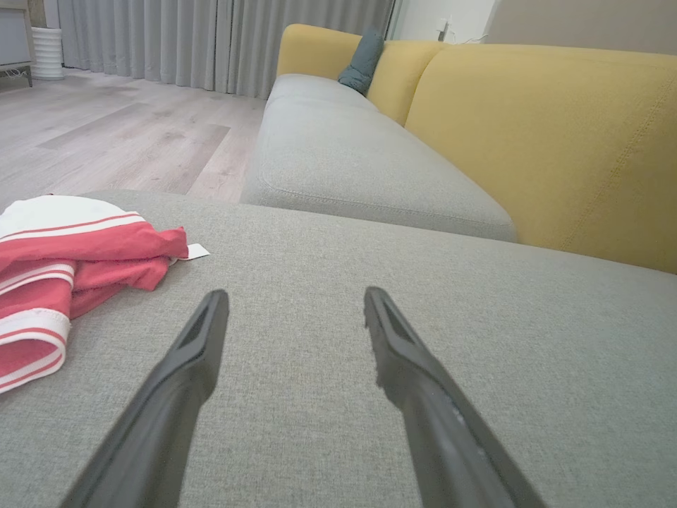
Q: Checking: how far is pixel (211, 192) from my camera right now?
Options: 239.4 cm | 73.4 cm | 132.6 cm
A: 132.6 cm
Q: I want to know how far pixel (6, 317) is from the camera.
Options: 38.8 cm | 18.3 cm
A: 18.3 cm
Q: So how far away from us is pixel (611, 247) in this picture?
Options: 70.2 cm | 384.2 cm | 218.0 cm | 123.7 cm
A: 70.2 cm
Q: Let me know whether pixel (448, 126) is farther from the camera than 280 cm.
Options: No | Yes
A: No
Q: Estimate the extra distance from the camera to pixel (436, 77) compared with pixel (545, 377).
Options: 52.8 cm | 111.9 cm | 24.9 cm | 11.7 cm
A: 111.9 cm
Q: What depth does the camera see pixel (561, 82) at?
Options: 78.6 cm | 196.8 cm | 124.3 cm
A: 78.6 cm
